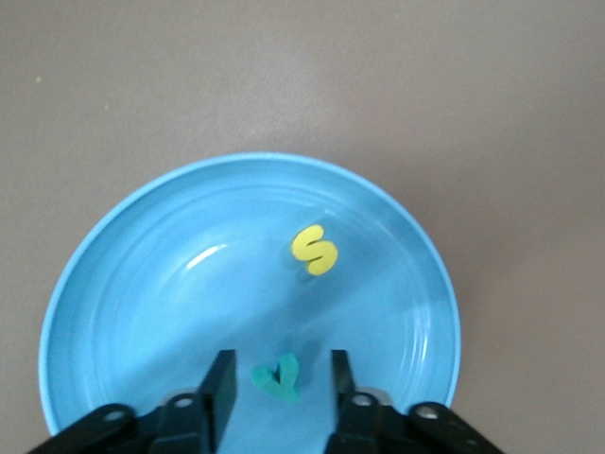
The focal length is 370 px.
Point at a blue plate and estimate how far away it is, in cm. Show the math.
Pixel: (187, 273)
Endpoints: (50, 303), (455, 303)
Span in pixels = 455 - 50 = 405 px
True span ≈ 19.1 cm
Distance from the camera = focal length × true span / span in pixels = 370 × 19.1 / 405 = 17.4 cm
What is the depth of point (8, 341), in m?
0.180
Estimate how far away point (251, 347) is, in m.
0.190
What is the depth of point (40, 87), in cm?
17.3
